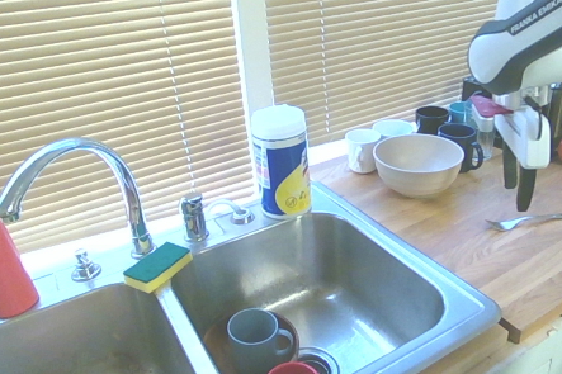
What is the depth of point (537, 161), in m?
0.724
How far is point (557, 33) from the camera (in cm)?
53.7
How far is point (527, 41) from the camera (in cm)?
57.9
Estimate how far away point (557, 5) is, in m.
0.530
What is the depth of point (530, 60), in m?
0.594
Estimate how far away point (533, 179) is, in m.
0.778
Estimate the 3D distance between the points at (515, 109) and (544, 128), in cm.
6.5
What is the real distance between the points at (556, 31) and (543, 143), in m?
0.228
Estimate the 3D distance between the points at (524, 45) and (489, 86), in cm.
8.6
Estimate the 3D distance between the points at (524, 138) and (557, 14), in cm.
23.4
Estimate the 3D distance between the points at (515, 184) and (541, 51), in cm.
38.2
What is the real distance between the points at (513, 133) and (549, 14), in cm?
27.7
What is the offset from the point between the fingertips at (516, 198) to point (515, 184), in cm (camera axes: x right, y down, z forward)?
1.2, -2.1, 3.4
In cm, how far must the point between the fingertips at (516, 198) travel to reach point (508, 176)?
4.6
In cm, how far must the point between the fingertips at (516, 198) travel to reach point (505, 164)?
6.3
